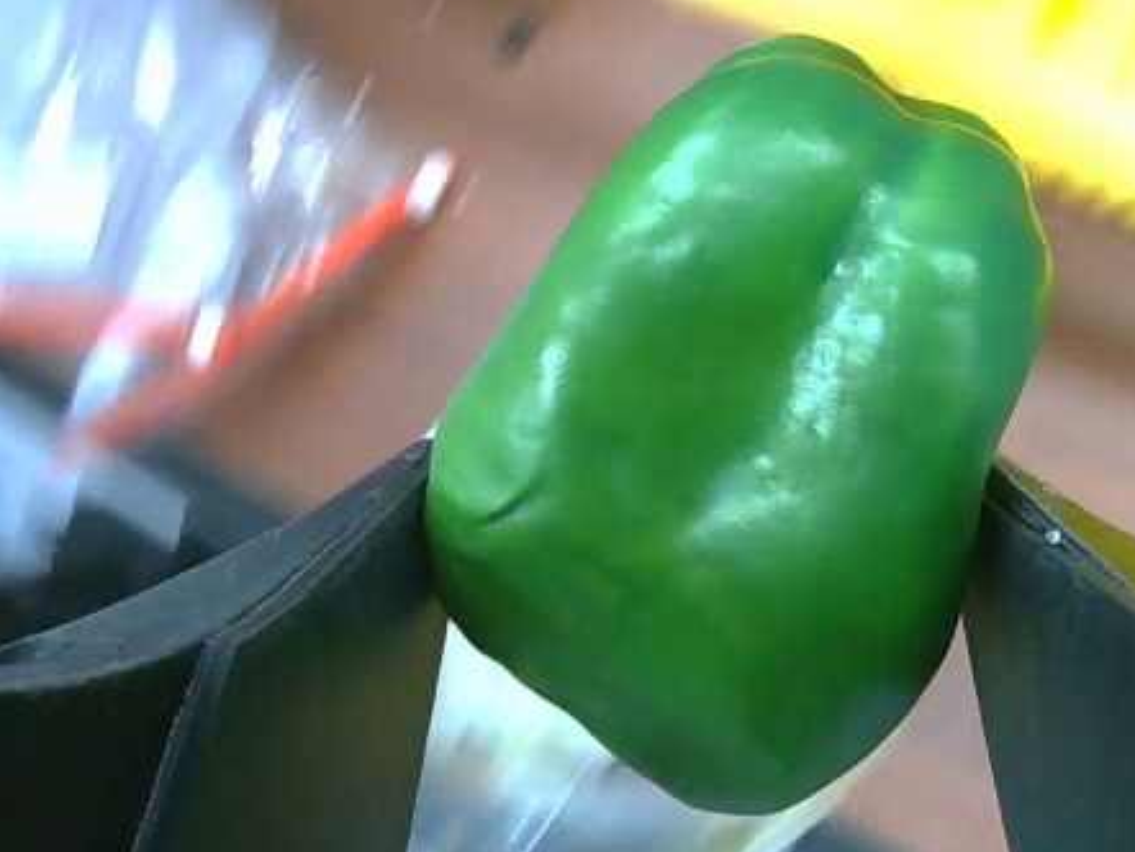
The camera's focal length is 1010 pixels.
Seen from the camera, the glossy green pepper near (745, 404) lies at a depth of 11 centimeters.
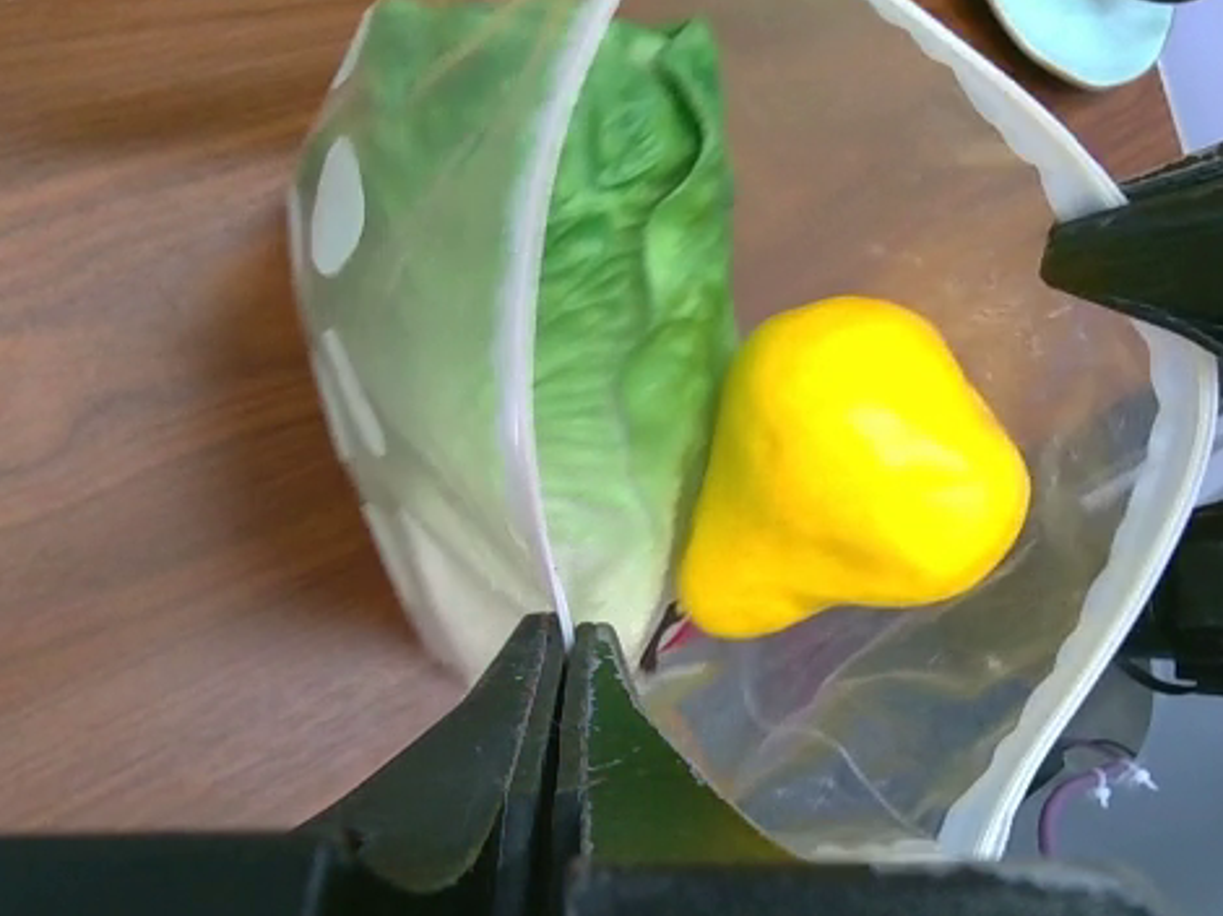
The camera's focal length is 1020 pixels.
Seen from the camera, the lettuce near (659, 232) lies at a depth of 21 centimeters.
